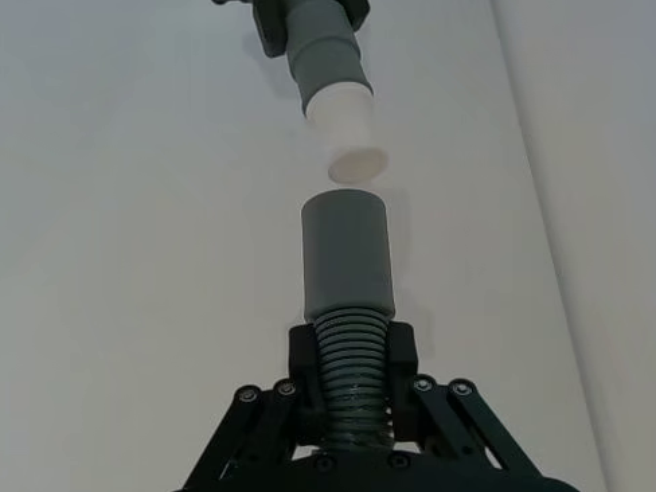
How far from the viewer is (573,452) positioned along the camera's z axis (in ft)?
1.045

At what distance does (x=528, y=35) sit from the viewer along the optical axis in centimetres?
43.1

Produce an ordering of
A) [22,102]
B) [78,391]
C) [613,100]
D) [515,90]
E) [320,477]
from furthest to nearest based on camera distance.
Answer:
1. [515,90]
2. [613,100]
3. [22,102]
4. [78,391]
5. [320,477]

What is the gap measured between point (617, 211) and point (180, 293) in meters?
0.280

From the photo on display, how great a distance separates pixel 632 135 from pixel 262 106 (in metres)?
0.236

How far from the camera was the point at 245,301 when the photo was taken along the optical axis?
0.939 feet

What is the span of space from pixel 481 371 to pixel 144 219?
218 millimetres

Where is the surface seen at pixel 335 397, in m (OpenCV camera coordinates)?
(0.002, 0.044, 0.152)

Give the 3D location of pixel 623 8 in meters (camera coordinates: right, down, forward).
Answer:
(0.191, -0.154, 0.347)

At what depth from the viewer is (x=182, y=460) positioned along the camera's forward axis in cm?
24.5

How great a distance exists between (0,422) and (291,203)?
18.3cm

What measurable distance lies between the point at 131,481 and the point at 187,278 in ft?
0.334

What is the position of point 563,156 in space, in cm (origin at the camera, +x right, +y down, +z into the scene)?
(17.4, -6.6, 39.2)

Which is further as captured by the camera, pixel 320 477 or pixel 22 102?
pixel 22 102

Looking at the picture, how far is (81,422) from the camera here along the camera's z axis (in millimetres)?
238

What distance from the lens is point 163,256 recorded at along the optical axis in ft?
0.920

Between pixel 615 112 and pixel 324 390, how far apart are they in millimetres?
305

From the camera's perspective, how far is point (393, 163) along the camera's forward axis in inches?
14.43

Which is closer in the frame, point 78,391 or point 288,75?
point 78,391

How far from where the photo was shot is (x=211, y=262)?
0.287 m

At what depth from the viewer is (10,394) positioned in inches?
9.25

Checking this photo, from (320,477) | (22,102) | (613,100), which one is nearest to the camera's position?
(320,477)

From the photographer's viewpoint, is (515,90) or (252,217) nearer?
(252,217)
